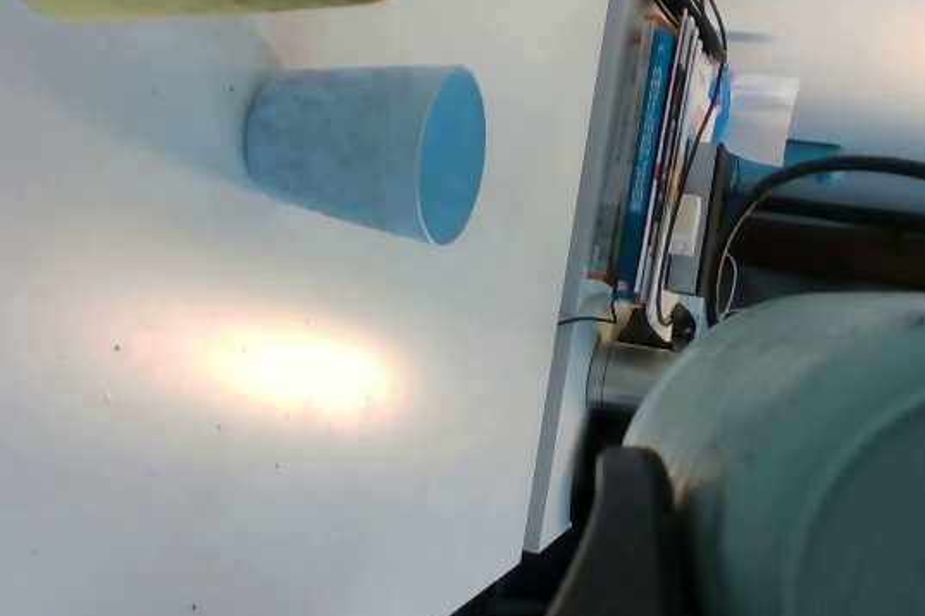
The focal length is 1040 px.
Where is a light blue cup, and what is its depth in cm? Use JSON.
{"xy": [376, 148], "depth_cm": 42.1}
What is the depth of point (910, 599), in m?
0.090
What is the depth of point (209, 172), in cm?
43.1
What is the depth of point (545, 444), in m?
1.075
